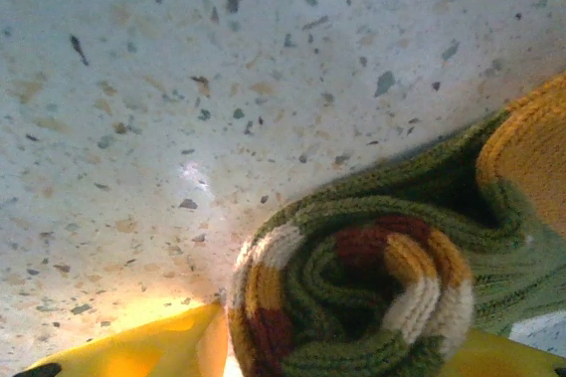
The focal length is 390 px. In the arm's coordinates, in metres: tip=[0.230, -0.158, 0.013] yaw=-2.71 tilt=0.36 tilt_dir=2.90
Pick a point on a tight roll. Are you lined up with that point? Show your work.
Tight roll: pixel (354, 314)
Where the gripper would land: (297, 302)
Error right in the image ~ 0.007 m
Error up in the image ~ 0.019 m (measured in the arm's xy plane; from this camera angle, the point appears below the landing spot)
Image right, in the arm's axes = (cos(yaw), sin(yaw)) = (cos(-2.71), sin(-2.71)) = (-0.908, -0.418)
Image up, in the arm's axes = (-sin(yaw), cos(yaw)) = (0.418, -0.908)
Move = error right * image right + error up * image up = 0.007 * (-0.908, -0.418) + 0.019 * (0.418, -0.908) = (0.002, -0.020) m
Target = tip + move = (0.230, -0.158) + (0.002, -0.020) = (0.232, -0.178) m
Length of the move = sqrt(0.002**2 + (-0.020)**2) = 0.02010 m
Lined up (within 0.02 m)? 0.02010 >= 0.02, so no
